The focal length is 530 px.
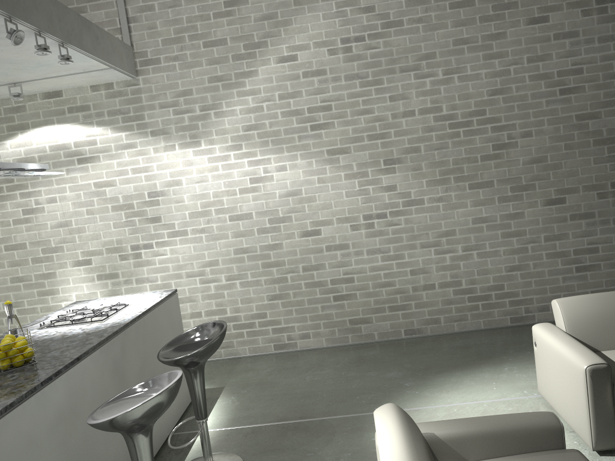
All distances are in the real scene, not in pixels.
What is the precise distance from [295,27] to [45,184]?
3040 mm

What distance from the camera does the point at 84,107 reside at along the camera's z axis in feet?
17.8

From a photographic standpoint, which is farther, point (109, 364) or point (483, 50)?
point (483, 50)

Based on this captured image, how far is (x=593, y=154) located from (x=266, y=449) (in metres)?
4.10

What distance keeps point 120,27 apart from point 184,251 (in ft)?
7.67

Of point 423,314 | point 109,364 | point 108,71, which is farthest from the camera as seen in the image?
point 423,314

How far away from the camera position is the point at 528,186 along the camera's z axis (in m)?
5.25

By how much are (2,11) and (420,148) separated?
12.0 feet

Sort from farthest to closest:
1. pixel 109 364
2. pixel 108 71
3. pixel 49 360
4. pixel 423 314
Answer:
pixel 423 314 → pixel 108 71 → pixel 109 364 → pixel 49 360

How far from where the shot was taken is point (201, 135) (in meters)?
5.40

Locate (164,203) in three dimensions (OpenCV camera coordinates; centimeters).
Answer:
(-148, -28, 549)

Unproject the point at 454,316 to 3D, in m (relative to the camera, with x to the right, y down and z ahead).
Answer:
(1.50, 0.87, 5.43)

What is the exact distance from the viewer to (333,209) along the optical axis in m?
5.39

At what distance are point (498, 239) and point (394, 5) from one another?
252 cm

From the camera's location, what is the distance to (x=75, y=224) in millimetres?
5568

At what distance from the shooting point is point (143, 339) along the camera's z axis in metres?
3.69

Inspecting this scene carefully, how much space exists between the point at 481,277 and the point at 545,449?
313 cm

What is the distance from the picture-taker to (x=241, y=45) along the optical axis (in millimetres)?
5282

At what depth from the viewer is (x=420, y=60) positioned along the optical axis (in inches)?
204

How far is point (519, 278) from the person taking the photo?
210 inches

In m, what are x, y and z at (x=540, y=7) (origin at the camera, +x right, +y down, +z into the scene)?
(2.22, -2.13, 5.08)

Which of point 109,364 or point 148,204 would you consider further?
point 148,204

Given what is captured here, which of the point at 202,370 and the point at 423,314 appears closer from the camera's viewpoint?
the point at 202,370
